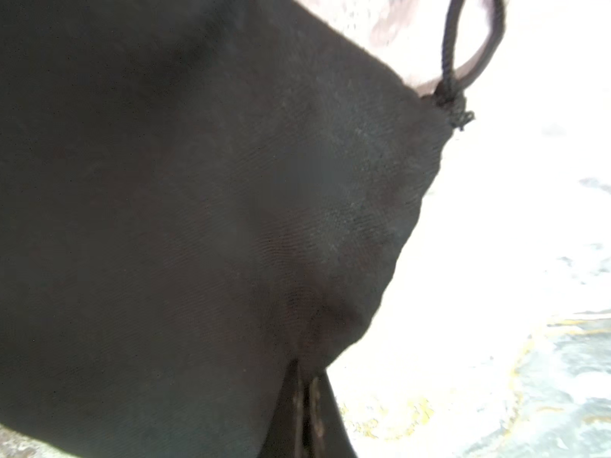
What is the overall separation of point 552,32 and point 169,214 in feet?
0.535

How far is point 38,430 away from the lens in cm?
13.5

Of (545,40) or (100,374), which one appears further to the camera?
(100,374)

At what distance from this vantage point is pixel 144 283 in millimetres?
124

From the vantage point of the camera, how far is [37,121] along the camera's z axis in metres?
0.111

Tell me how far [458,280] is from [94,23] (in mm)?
179

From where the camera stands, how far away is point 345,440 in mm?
61

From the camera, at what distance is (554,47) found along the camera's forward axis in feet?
0.300

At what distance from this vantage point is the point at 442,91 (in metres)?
0.097

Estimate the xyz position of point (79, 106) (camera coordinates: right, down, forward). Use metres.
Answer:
(-0.096, -0.049, 0.109)

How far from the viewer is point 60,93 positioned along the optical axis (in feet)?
0.354

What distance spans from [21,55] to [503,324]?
23.1cm

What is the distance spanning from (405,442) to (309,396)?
89mm

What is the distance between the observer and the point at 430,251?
11.0 cm

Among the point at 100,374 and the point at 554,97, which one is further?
the point at 100,374

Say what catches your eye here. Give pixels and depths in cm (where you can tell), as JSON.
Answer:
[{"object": "table", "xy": [597, 396], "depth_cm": 11.6}, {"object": "black cord", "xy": [447, 63]}, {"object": "black cloth pouch", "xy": [181, 199], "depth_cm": 11.4}]

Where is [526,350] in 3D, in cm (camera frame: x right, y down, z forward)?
(9.8, 5.1, 11.5)
